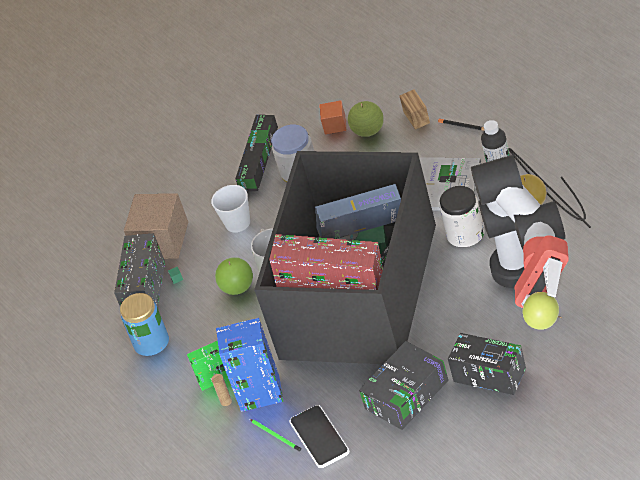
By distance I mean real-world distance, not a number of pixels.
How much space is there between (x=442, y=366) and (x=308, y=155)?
55.4 cm

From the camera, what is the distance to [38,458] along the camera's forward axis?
4430 mm

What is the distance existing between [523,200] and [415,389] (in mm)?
424

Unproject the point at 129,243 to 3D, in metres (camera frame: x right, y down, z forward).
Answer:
(-0.405, 0.007, 4.655)

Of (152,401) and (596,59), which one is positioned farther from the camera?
(596,59)

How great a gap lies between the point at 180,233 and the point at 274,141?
0.935ft

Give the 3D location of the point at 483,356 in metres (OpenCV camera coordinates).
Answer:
(0.319, 0.227, 4.271)

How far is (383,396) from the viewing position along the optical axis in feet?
14.007

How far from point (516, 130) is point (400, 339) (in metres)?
0.646

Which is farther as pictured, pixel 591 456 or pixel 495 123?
pixel 495 123

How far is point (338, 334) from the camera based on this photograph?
171.88 inches

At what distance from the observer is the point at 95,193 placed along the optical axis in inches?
193.66

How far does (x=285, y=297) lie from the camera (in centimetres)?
431.3

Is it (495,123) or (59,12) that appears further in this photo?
(59,12)

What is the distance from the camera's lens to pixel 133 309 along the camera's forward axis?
14.713 ft

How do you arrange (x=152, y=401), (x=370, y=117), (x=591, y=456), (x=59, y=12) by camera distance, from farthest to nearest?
(x=59, y=12) > (x=370, y=117) > (x=152, y=401) > (x=591, y=456)

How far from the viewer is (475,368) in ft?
14.013

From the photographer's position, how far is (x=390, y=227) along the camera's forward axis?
183.25 inches

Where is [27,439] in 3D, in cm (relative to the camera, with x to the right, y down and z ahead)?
(-59.6, 40.7, 447.0)

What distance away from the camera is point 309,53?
508.7 centimetres

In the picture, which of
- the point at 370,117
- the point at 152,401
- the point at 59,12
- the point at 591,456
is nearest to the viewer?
the point at 591,456

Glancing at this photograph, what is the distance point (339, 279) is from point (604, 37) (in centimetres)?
103.0

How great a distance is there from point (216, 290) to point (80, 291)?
1.010 ft
